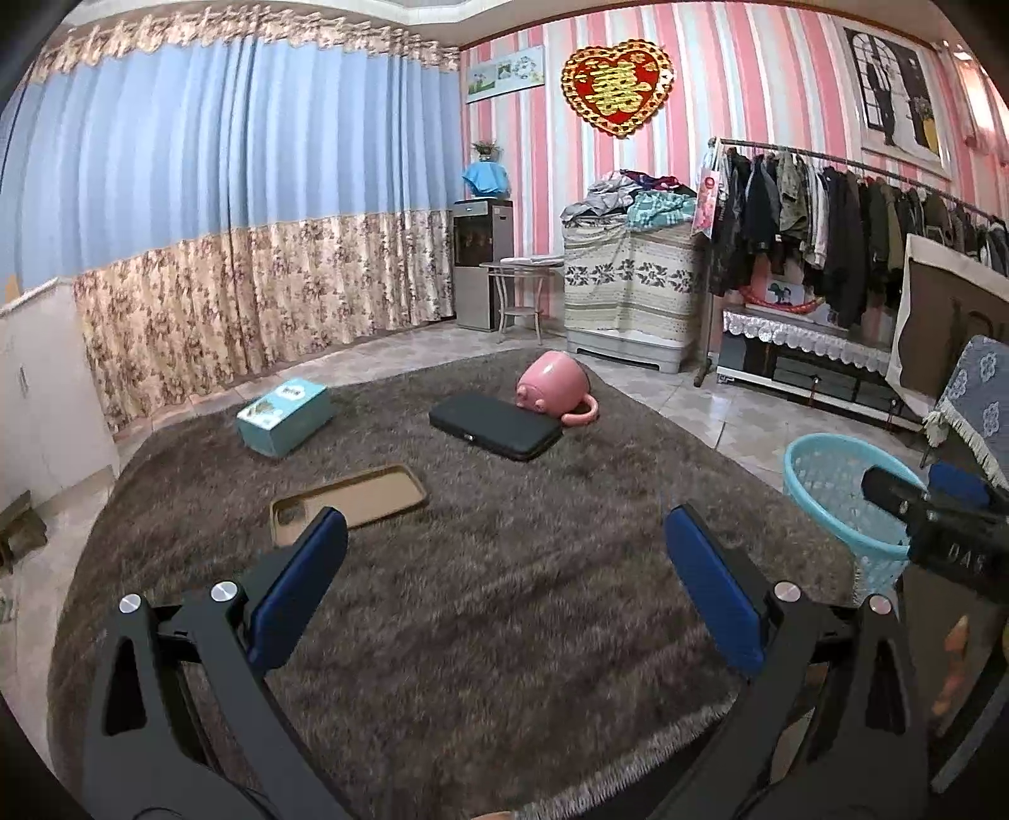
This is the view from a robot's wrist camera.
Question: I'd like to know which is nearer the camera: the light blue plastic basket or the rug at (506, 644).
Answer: It's the rug.

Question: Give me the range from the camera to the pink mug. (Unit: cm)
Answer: Somewhere near 45.7 centimetres.

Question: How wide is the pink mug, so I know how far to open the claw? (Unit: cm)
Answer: Best guess: 9.6 centimetres.

